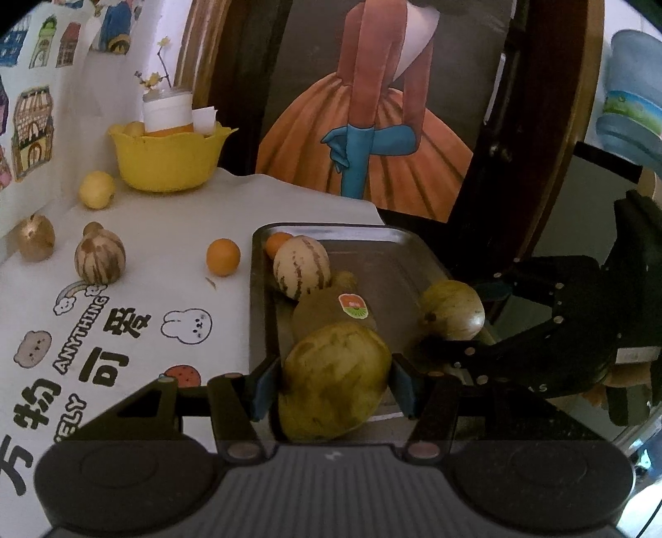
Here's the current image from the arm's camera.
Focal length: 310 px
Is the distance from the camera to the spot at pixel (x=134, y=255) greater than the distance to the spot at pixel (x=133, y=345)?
yes

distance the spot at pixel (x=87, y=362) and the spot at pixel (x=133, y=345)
38 mm

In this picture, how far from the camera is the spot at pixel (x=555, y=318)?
156 mm

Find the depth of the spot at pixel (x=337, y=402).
127 mm

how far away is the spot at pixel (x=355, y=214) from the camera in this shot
502 mm

